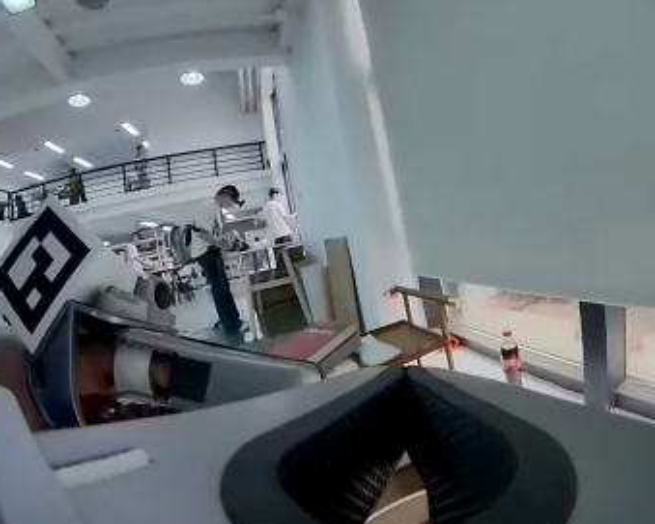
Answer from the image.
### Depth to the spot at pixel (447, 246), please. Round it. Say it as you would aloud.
one hundred four centimetres

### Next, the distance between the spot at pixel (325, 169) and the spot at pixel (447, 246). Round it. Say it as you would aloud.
ninety-nine centimetres

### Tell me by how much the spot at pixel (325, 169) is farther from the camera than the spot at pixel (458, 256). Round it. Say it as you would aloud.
seventy-six centimetres

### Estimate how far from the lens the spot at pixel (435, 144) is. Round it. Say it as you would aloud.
ninety-five centimetres

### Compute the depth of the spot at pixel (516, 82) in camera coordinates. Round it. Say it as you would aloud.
fifty-four centimetres

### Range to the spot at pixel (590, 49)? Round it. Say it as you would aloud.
thirty-three centimetres

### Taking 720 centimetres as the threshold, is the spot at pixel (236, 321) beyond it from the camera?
no

